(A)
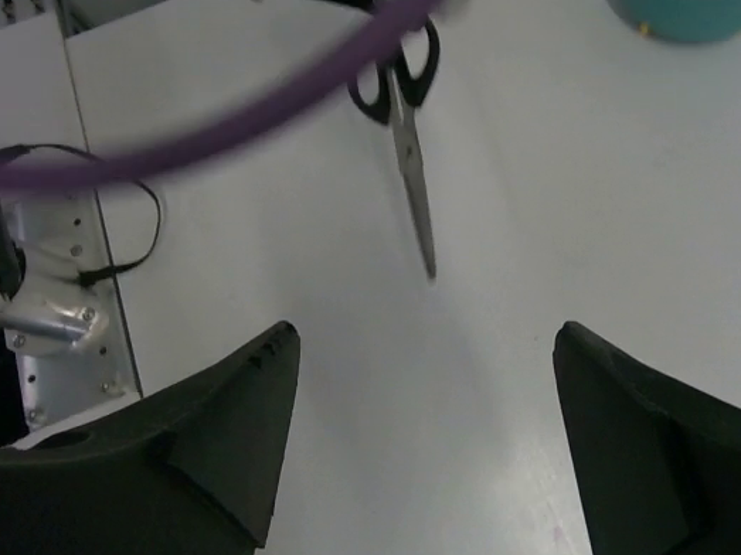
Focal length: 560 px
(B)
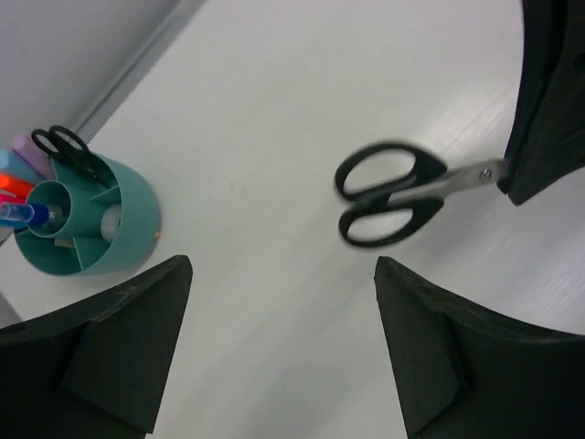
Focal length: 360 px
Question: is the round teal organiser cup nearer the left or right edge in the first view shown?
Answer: Right

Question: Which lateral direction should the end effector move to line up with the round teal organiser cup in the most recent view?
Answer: Left

